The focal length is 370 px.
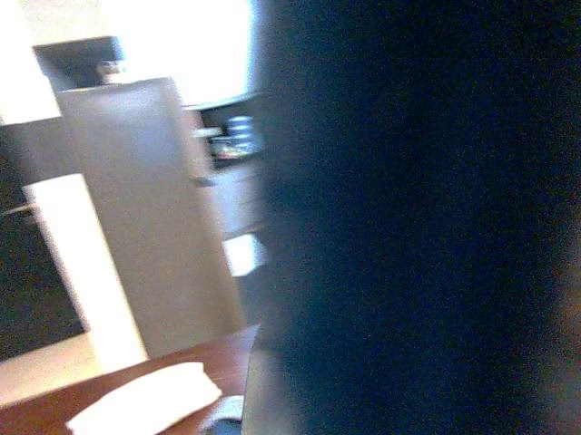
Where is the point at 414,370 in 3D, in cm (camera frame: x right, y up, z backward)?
(2.1, -2.6, -6.3)

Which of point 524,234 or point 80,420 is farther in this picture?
point 80,420

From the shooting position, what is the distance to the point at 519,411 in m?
0.061

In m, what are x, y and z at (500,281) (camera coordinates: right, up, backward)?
(0.032, -0.010, -0.057)

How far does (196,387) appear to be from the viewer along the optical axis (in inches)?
21.48

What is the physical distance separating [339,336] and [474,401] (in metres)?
0.024

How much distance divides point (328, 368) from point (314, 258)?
23 millimetres

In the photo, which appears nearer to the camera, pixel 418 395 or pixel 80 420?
pixel 418 395

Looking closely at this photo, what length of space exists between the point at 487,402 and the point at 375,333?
0.021 metres

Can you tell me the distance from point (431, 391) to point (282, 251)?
0.115 ft

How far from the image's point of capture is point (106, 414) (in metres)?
0.494

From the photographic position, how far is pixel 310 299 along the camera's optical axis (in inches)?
2.64

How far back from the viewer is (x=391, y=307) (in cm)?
6.2

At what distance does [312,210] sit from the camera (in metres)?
0.062

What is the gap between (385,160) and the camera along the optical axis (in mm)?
57

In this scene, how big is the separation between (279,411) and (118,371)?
68.3 cm

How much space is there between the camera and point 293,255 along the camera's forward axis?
0.212ft

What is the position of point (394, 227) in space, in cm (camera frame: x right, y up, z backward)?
(1.6, -0.2, -5.9)

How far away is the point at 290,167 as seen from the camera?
60mm
